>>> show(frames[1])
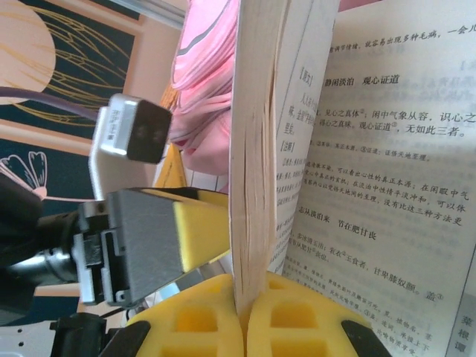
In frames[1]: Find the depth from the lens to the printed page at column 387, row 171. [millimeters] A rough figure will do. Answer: 162
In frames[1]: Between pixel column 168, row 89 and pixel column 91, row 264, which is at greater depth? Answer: pixel column 168, row 89
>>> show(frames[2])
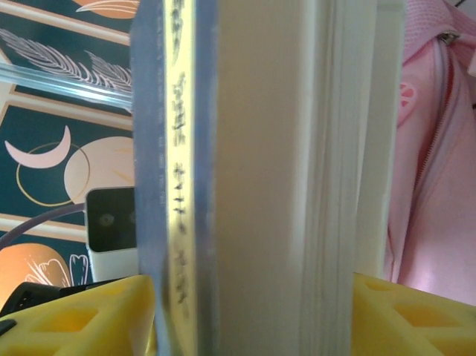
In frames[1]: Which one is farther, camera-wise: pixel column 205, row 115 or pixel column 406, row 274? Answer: pixel column 205, row 115
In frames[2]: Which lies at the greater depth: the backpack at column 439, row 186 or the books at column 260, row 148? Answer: backpack
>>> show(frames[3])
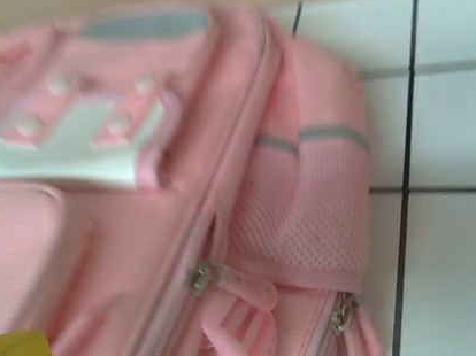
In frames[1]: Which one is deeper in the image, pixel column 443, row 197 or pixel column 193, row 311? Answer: pixel column 443, row 197
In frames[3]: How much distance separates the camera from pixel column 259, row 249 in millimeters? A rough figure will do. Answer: 218
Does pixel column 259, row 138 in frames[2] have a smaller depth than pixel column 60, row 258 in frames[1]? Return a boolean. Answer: True
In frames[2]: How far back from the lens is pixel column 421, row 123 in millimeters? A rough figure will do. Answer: 194
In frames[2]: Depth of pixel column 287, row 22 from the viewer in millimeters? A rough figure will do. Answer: 68
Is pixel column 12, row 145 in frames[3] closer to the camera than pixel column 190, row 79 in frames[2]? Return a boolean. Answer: False
